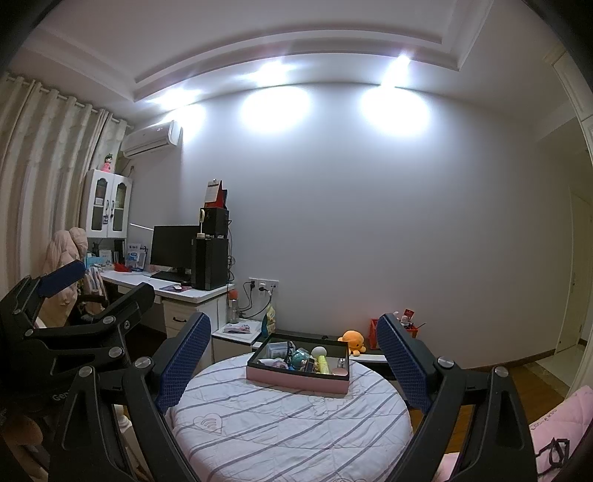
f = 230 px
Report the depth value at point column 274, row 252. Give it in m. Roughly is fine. Looks like 1.74 m.
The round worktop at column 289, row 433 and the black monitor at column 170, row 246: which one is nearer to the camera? Closer: the round worktop
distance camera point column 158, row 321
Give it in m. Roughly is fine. Around 2.05 m.
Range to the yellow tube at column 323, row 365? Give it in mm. Estimated at 574 mm.
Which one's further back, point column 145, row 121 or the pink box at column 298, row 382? Point column 145, row 121, it's more distant.
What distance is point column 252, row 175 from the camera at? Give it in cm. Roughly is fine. Approximately 176 cm.
